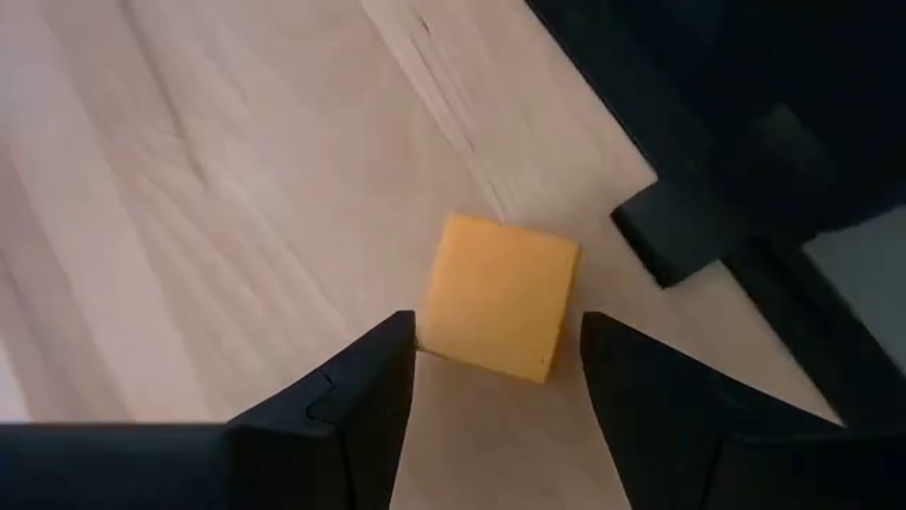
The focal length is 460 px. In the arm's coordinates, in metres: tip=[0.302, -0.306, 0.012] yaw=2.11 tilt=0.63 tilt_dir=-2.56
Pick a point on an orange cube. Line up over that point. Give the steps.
Orange cube: pixel (503, 296)
Where the gripper would land: (499, 339)
Offset right in the image: about 0.001 m
Offset up in the image: about 0.007 m
Image right, in the arm's axes = (cos(yaw), sin(yaw)) = (cos(2.11), sin(2.11)) = (-0.513, 0.858)
Image up, in the arm's axes = (-sin(yaw), cos(yaw)) = (-0.858, -0.513)
Move = offset right * image right + offset up * image up = 0.001 * (-0.513, 0.858) + 0.007 * (-0.858, -0.513) = (-0.007, -0.003) m
New position = tip + move = (0.302, -0.306) + (-0.007, -0.003) = (0.295, -0.309) m
Length of the move = sqrt((-0.007)^2 + (-0.003)^2) = 0.008 m
Lined up before the move (within 0.02 m)? 0.008 < 0.02, so yes
